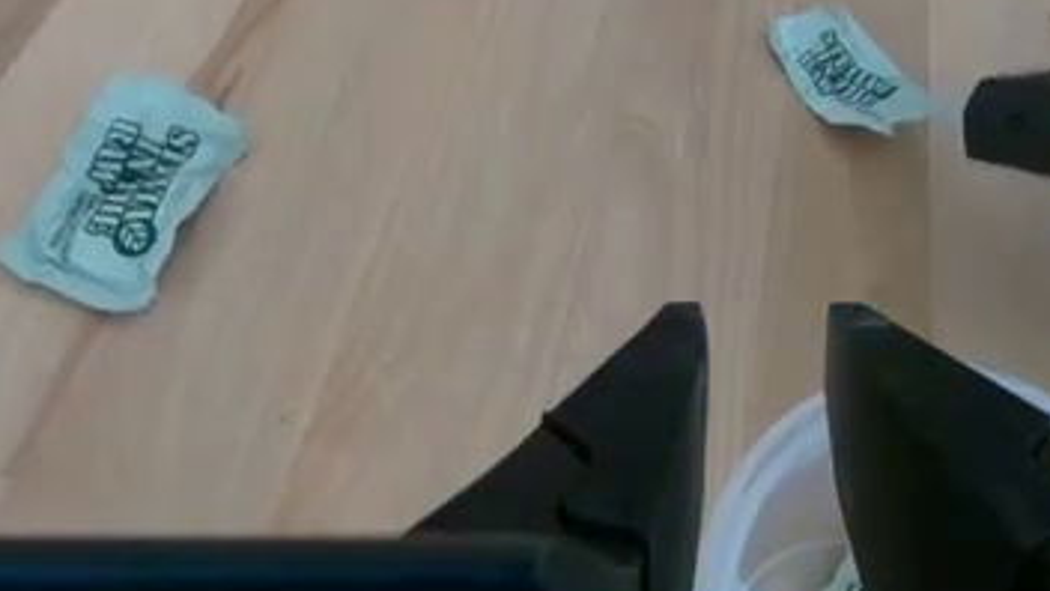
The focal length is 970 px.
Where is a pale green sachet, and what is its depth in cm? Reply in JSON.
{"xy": [156, 144], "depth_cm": 21.4}
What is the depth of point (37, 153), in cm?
21.4
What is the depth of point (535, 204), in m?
0.24
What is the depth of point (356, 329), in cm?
21.2
